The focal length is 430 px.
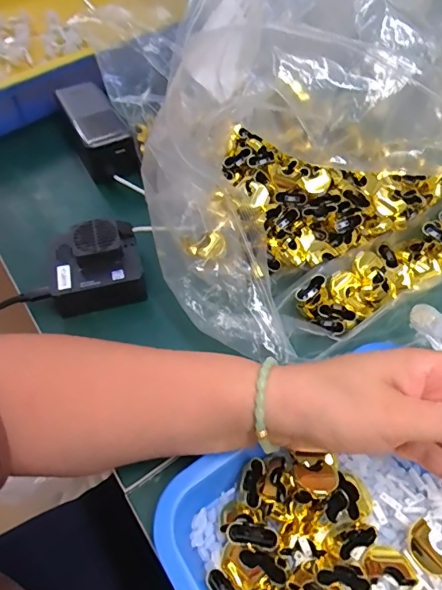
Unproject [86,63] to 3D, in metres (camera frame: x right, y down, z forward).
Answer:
(-0.164, -0.282, 0.524)

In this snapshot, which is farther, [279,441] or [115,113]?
[115,113]

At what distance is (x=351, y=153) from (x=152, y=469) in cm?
36.6

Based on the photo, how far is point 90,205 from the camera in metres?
0.48

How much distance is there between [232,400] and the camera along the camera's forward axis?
0.25 metres

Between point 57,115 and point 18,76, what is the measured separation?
6.1 cm

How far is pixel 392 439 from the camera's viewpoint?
0.747ft

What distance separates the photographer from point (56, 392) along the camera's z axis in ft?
0.92

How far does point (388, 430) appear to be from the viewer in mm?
226

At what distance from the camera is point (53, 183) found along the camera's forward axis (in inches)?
19.26

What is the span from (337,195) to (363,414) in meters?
0.23

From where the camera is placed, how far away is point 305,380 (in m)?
0.24

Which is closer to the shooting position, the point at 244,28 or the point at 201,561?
the point at 201,561

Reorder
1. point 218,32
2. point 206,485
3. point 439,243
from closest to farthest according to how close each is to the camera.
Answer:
point 206,485
point 218,32
point 439,243

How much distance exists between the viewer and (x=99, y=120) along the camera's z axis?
1.575ft

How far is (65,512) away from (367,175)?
1.670 ft

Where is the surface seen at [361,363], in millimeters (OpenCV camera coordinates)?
(77, 37, 241)

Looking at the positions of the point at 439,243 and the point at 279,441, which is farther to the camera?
the point at 439,243

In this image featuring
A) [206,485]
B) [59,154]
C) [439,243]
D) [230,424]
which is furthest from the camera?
[59,154]

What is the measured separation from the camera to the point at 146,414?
0.26 metres

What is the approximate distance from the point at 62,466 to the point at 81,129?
1.130ft

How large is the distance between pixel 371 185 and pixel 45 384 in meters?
0.34

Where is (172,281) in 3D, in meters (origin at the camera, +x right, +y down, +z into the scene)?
(-0.039, -0.011, 0.348)
